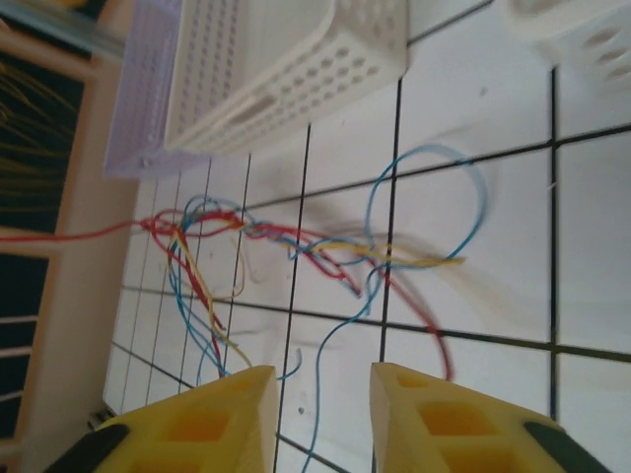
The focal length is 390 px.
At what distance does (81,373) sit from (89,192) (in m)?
0.34

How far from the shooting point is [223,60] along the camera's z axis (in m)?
0.45

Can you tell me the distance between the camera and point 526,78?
210mm

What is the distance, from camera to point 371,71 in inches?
10.57

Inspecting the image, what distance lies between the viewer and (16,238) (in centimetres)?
67.4

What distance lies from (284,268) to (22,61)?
2.319 ft

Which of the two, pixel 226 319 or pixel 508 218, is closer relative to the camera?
pixel 508 218

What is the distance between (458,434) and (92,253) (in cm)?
81.7

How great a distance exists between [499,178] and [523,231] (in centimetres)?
3.3

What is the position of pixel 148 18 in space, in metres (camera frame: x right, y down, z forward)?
(-0.286, -0.381, 0.660)

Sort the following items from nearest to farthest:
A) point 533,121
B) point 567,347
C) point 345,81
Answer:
point 567,347 → point 533,121 → point 345,81

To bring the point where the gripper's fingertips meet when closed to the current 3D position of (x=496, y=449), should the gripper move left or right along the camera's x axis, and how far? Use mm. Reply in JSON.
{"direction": "right", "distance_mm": 25}

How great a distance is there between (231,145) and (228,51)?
0.14 m

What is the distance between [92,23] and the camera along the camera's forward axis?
744 millimetres

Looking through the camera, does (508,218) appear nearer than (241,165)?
Yes

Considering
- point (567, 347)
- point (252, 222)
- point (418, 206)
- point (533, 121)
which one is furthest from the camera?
point (252, 222)

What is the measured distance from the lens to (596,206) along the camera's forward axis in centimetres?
17.5

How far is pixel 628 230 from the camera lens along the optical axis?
0.542 feet

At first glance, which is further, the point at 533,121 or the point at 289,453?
the point at 289,453

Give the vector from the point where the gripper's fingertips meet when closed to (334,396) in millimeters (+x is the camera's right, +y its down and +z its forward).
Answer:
(12, 76, 182)

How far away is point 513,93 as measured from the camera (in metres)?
0.21

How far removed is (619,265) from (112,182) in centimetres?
82.8

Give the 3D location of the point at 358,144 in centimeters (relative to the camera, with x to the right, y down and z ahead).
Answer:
(3.3, -7.4, 30.1)

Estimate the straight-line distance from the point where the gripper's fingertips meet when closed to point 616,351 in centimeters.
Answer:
14.2

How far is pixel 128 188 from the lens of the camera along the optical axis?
0.80 meters

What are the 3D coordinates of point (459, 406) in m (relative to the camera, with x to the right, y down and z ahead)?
(0.026, 0.030, 0.070)

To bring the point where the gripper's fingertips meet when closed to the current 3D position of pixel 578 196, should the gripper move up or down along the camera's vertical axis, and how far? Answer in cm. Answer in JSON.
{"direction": "up", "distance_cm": 5.5}
